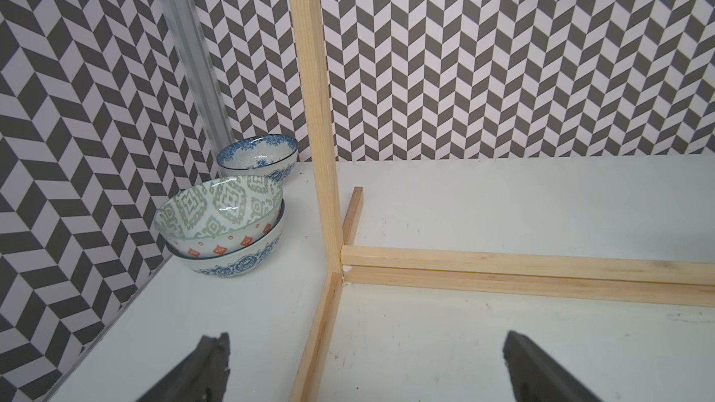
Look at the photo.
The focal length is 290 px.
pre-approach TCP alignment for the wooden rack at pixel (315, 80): Left: 24 mm / up: 54 mm
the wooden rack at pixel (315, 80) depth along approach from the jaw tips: 149 mm
